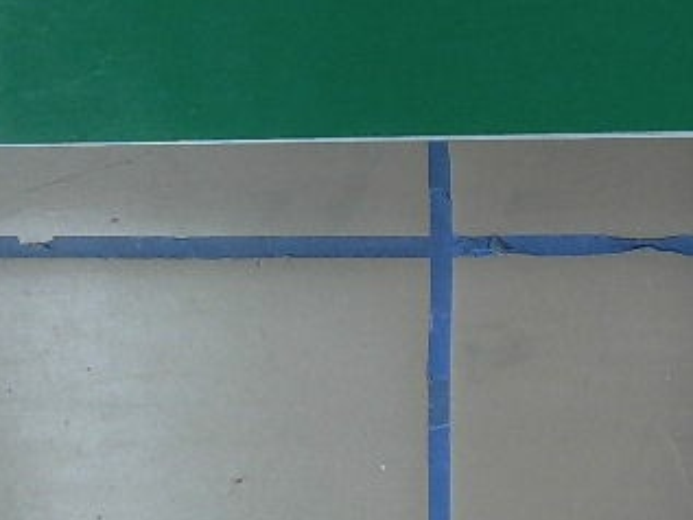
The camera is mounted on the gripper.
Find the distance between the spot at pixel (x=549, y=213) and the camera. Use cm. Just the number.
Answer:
45.6
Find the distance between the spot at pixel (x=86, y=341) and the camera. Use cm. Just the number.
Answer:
48.0
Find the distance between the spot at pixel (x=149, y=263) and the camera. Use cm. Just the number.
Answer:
47.3
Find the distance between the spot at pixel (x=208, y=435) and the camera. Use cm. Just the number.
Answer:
48.3
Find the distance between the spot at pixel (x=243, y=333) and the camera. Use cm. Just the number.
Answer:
47.4
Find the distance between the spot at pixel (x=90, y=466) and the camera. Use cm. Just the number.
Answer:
48.9
